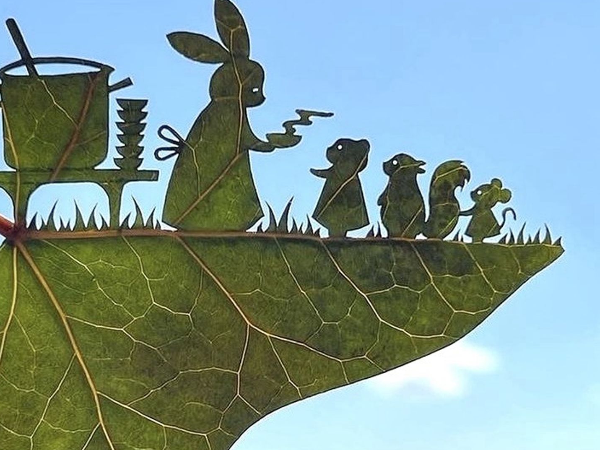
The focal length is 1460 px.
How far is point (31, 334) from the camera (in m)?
0.184
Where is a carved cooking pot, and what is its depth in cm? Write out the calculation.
Location: (55, 115)
Opposite edges: (3, 145), (129, 79)
Size in the image = sqrt((129 - 3)^2 + (145 - 79)^2) = 142 px
Real size: about 1.8 cm
Distance = focal length * real size / size in the image = 1460 * 1.8 / 142 = 18.5 cm
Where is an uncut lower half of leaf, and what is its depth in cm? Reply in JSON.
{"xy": [174, 367], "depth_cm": 18.2}
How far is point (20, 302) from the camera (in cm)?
18.3
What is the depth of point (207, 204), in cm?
17.9
